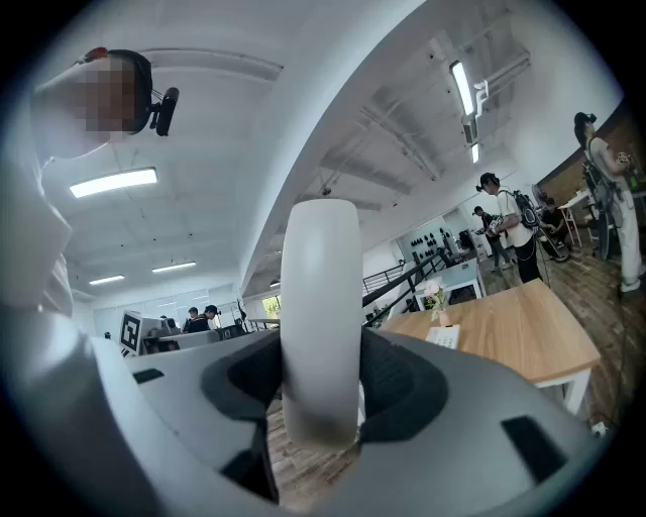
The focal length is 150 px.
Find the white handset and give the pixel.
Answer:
(320,292)

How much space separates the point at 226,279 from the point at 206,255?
40.33 inches

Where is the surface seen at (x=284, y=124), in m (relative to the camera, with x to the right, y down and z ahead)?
(-0.343, -1.148, 1.080)

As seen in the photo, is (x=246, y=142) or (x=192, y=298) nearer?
(x=246, y=142)

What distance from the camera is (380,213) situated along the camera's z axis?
6.84 meters

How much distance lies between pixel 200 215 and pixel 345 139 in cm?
360.5

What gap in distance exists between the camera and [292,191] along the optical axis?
1345 mm

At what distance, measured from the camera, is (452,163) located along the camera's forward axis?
3.76 metres

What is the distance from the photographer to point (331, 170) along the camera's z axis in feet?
10.37

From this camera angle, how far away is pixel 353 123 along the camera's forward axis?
2120 mm

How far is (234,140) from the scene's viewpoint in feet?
5.97

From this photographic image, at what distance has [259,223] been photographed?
1.86 metres

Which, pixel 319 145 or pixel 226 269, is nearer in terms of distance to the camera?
pixel 319 145

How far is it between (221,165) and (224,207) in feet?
3.99

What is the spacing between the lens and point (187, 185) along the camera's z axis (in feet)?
6.92

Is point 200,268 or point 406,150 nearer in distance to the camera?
point 406,150

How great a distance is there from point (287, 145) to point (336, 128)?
0.46m

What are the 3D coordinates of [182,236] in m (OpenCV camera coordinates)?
(-3.827, -0.485, 3.245)
